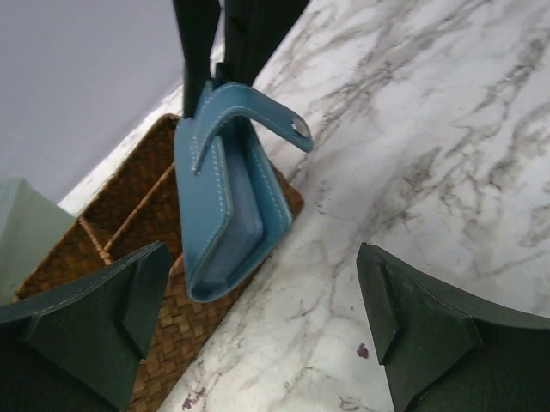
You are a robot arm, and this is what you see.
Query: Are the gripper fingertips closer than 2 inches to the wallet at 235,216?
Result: Yep.
